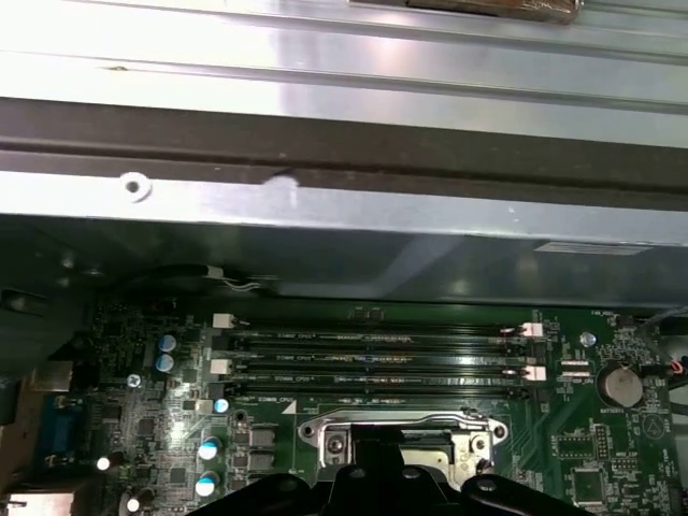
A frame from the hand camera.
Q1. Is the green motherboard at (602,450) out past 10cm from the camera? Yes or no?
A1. Yes.

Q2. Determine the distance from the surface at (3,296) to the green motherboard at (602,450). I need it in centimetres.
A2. 26.0cm.

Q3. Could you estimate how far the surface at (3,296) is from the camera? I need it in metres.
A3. 0.117m.

